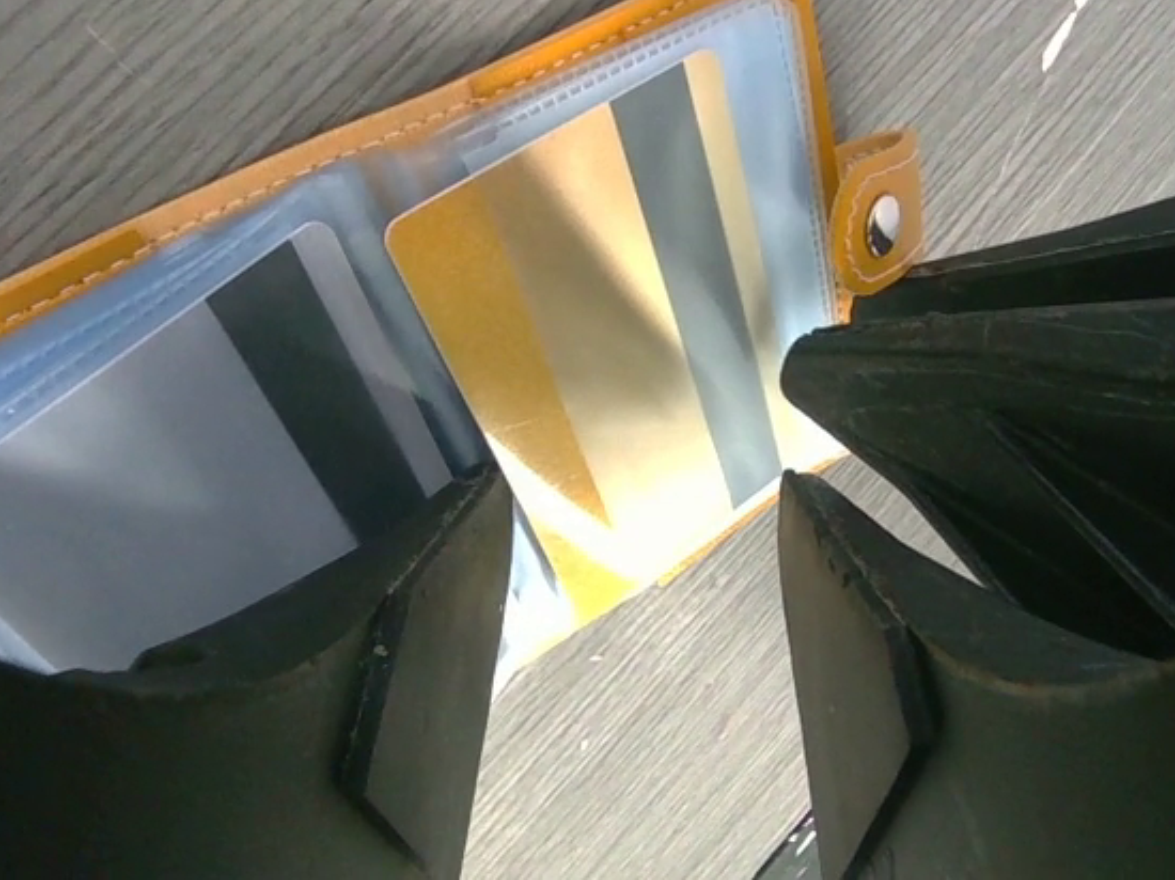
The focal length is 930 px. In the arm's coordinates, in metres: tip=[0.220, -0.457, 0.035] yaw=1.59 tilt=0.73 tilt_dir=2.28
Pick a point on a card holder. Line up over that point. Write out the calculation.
Card holder: at (60, 473)
Going straight down, the gripper lands at: (610, 463)
Gap right in the image ≈ -0.075 m
Gap up in the image ≈ 0.023 m
Image right, in the arm's axes = (cos(yaw), sin(yaw)) = (cos(1.59), sin(1.59)) = (-0.019, 1.000)
Image up, in the arm's axes = (-sin(yaw), cos(yaw)) = (-1.000, -0.019)
Move = gap right * image right + gap up * image up = -0.075 * (-0.019, 1.000) + 0.023 * (-1.000, -0.019) = (-0.022, -0.075) m
Goal = tip + move = (0.220, -0.457) + (-0.022, -0.075) = (0.198, -0.532) m
Distance to move = sqrt((-0.022)^2 + (-0.075)^2) = 0.078 m
Lined up to begin with (within 0.02 m)? 0.078 >= 0.02, so no
